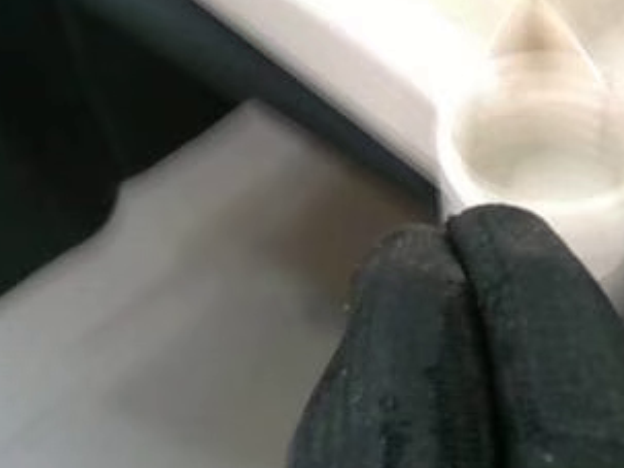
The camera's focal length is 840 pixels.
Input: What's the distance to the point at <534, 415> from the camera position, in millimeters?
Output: Looks like 62 millimeters.
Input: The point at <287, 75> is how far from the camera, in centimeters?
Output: It's 29.4 centimeters away.
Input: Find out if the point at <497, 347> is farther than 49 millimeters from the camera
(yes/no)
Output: yes
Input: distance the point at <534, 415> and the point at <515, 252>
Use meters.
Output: Close to 0.019 meters.
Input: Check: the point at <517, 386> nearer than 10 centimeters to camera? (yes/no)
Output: yes
